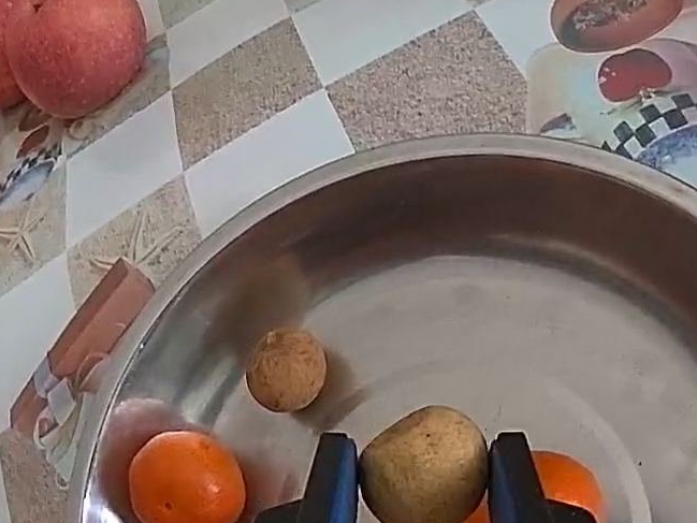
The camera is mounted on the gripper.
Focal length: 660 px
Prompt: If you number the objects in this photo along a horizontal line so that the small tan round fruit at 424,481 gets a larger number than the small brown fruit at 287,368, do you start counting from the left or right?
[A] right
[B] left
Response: [B] left

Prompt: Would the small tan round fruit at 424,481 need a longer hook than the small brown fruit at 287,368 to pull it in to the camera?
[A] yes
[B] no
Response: [B] no

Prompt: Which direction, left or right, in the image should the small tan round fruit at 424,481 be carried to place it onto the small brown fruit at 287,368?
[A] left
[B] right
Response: [A] left

